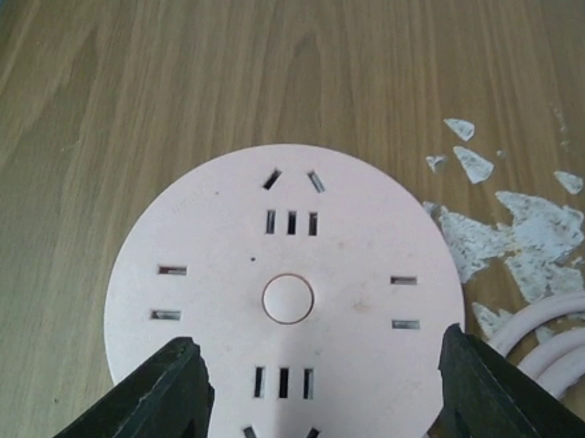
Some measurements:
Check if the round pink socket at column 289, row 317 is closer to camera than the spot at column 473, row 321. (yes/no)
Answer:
yes
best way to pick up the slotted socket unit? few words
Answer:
Grip its rim, don't pull the cable
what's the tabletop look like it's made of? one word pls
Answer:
Wood
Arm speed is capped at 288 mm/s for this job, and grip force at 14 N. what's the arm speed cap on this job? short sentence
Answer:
The arm speed cap is 288 mm/s.
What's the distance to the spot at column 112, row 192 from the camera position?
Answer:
19.1 cm
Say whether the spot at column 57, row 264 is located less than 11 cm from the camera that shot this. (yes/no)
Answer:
no
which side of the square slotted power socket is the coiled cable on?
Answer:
The socket is round, not square, and the cable is to its lower right.
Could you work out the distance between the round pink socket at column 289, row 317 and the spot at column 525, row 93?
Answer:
14.5 cm
